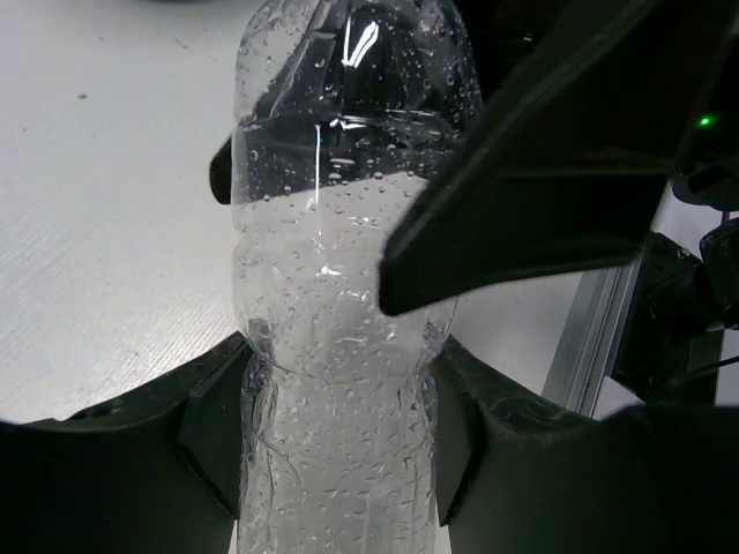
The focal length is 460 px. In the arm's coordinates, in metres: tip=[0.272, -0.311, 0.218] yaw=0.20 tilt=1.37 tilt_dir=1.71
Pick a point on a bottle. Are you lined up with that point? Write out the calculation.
Bottle: at (342, 420)
Where the gripper would land if it went straight down: (344, 332)
Error right in the image ≈ -0.003 m
Error up in the image ≈ -0.031 m
Image right, in the arm's axes = (cos(yaw), sin(yaw)) = (cos(0.20), sin(0.20)) = (0.980, 0.199)
Image up, in the arm's axes = (-sin(yaw), cos(yaw)) = (-0.199, 0.980)
Move = error right · image right + error up · image up = -0.003 · (0.980, 0.199) + (-0.031) · (-0.199, 0.980) = (0.003, -0.031) m
Goal = tip + move = (0.272, -0.311) + (0.003, -0.031) = (0.275, -0.342) m
Distance to move = √(0.003² + (-0.031)²) = 0.031 m
Lined up (within 0.02 m)? 0.031 ≥ 0.02, so no
